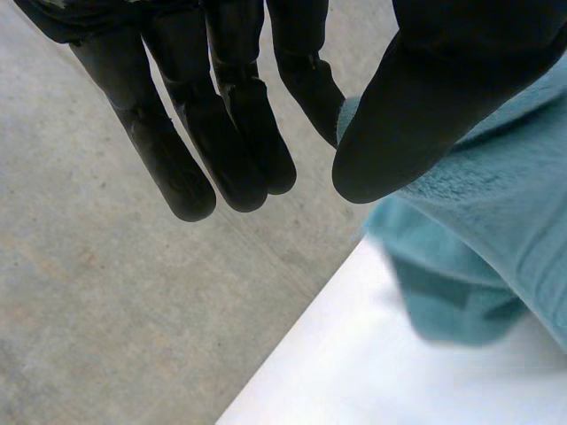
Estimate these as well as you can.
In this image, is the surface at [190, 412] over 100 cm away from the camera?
No.

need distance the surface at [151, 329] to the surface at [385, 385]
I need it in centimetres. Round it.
Approximately 45 cm.

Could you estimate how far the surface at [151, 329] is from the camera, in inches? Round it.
Approximately 27 in.

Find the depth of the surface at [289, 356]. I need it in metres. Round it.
Approximately 0.69 m.

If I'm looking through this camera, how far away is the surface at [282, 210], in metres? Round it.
Approximately 0.80 m.

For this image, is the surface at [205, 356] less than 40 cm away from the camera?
No.

